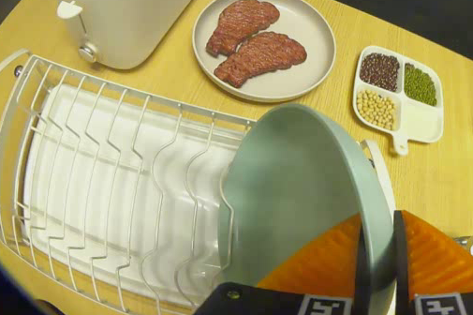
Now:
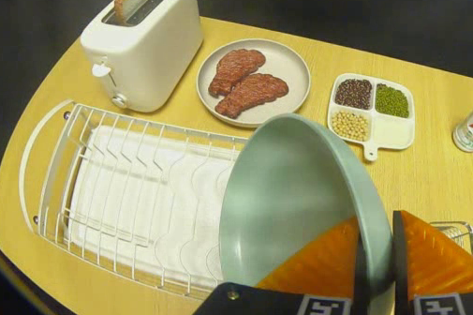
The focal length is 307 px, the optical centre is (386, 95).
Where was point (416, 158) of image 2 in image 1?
[440, 155]
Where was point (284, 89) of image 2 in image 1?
[301, 55]
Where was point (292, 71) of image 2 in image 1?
[312, 34]
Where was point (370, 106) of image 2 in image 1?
[398, 88]
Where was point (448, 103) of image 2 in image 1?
[470, 95]
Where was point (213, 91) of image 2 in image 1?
[212, 48]
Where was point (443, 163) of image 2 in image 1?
[465, 161]
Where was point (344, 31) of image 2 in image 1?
out of view
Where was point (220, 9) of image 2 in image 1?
out of view
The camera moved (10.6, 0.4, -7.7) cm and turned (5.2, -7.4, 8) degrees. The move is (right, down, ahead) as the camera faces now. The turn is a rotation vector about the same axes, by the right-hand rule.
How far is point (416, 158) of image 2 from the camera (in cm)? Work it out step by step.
Match in image 1: (440, 155)
Lens distortion: too large to triangulate
Depth ≈ 50.9 cm
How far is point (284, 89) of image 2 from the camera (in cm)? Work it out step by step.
Match in image 1: (301, 55)
Lens distortion: too large to triangulate
Depth ≈ 50.8 cm
